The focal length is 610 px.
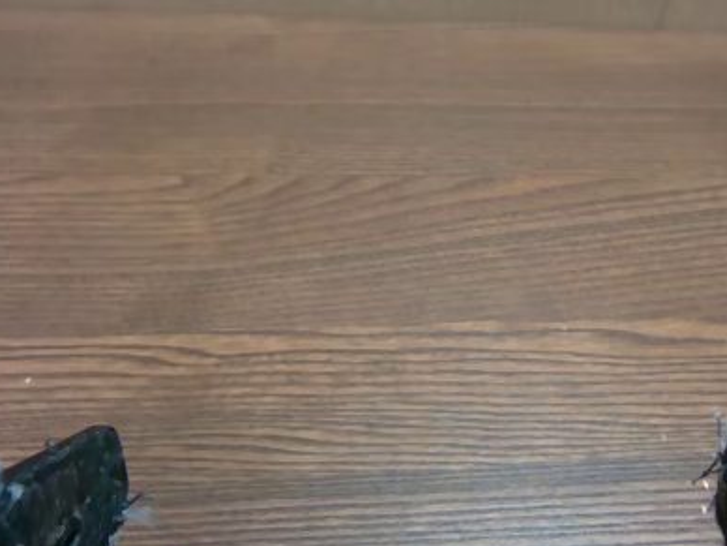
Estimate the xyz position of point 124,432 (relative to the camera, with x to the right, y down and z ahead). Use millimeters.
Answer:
(-91, 61, 247)

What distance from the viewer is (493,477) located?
22.8 centimetres

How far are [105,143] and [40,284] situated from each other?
0.125m

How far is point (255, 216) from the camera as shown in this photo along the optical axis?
0.342 metres

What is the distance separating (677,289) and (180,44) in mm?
421

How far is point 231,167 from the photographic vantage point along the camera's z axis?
1.238ft

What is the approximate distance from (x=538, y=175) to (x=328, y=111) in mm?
153

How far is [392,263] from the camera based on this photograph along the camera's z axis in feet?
1.032

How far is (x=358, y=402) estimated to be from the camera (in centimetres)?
25.4

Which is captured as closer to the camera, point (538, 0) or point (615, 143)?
point (615, 143)

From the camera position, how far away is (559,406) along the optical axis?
25.0 centimetres

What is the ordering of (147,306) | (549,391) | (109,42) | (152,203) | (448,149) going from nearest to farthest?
1. (549,391)
2. (147,306)
3. (152,203)
4. (448,149)
5. (109,42)

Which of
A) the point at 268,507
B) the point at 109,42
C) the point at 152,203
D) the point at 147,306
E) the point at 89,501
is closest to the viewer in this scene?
the point at 89,501

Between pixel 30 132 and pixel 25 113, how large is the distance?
27mm

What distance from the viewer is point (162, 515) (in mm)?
223

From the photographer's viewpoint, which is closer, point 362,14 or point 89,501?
point 89,501

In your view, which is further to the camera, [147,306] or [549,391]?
[147,306]

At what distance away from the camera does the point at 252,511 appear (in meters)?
0.223

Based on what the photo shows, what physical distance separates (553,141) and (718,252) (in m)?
0.133

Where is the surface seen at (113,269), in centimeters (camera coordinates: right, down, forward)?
(-12.1, -0.2, 31.4)

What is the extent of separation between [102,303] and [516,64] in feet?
1.189

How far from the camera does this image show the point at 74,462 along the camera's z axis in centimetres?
8.7

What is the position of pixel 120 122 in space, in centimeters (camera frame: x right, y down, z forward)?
(-15.8, -9.9, 41.5)
